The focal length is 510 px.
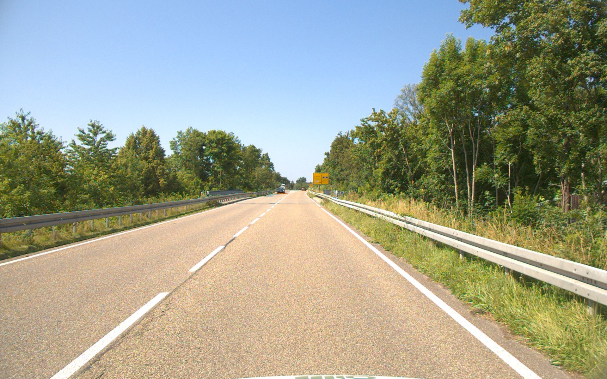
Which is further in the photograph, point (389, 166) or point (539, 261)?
point (389, 166)

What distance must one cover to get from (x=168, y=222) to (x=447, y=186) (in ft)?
47.4

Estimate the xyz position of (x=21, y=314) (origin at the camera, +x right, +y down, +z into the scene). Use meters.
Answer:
(-3.42, 1.45, 6.09)

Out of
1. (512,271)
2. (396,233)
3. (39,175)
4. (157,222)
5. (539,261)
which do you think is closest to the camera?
(539,261)

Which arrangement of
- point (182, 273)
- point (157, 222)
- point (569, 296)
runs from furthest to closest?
point (157, 222) > point (182, 273) > point (569, 296)

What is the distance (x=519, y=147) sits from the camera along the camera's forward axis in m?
20.5

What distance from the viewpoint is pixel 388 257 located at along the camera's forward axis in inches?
434

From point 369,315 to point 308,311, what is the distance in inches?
29.7

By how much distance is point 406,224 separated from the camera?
526 inches

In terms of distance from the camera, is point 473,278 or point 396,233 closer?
point 473,278

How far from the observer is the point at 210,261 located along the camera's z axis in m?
10.3

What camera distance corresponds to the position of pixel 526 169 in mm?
24857

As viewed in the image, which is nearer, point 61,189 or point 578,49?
point 578,49

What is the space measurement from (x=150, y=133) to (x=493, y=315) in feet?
214

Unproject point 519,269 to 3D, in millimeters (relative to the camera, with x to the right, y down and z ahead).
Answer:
(2826, 1061, 6830)

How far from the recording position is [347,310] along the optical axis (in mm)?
6304

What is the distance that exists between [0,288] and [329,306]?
5004mm

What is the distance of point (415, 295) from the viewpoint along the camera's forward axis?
7.18 meters

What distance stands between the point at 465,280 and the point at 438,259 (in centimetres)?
178

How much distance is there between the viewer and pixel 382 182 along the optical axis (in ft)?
132

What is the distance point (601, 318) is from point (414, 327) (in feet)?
5.88

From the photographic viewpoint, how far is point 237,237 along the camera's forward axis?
49.3 ft

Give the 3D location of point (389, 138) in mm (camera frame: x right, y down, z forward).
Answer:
(5670, -3204, 35453)
